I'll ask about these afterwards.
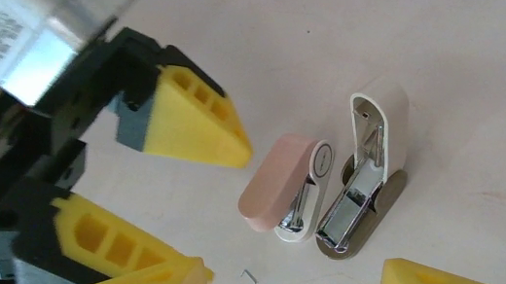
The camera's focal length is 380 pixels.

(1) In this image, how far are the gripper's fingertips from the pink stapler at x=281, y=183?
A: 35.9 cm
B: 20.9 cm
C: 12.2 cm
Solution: C
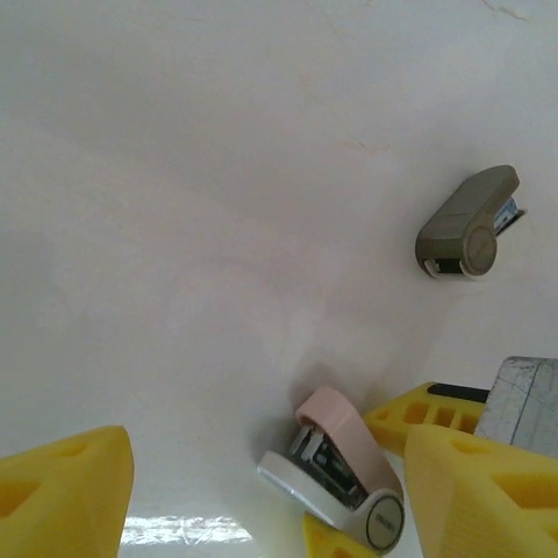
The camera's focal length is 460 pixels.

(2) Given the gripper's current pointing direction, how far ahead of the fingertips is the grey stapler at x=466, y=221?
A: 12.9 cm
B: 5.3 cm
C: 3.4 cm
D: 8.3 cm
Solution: A
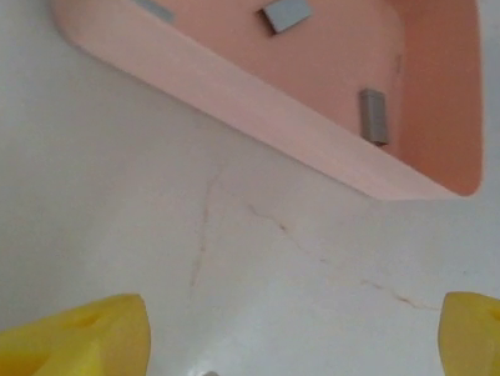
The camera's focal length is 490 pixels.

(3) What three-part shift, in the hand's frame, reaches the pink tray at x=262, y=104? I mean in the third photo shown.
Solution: 1.0 cm left, then 1.4 cm up, then 7.3 cm forward.
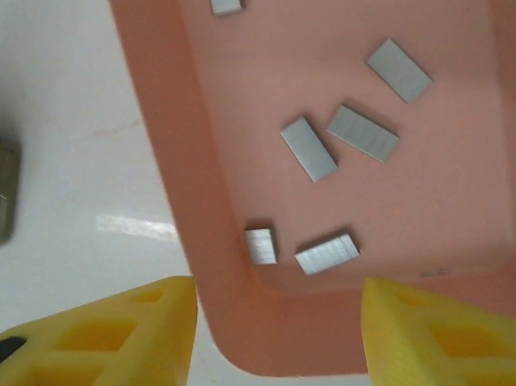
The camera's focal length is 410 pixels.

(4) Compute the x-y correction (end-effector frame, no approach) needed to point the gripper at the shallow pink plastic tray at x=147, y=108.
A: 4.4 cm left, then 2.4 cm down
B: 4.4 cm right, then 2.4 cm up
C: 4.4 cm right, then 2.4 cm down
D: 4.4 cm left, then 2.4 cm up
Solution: D
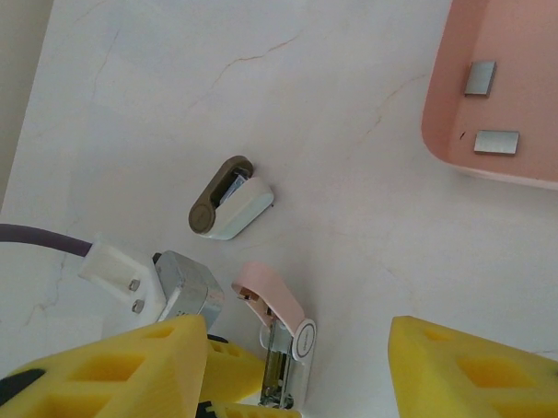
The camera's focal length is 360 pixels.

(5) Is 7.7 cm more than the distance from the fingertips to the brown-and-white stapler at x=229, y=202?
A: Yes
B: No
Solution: B
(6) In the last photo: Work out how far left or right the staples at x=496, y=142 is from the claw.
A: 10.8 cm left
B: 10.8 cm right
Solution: B
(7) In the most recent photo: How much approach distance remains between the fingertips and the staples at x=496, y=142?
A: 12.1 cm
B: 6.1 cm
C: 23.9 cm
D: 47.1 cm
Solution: A
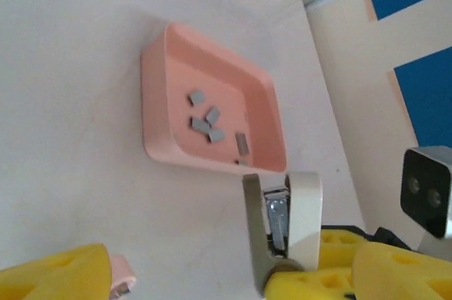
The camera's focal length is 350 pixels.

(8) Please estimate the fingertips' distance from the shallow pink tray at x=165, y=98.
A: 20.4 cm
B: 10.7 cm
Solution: A
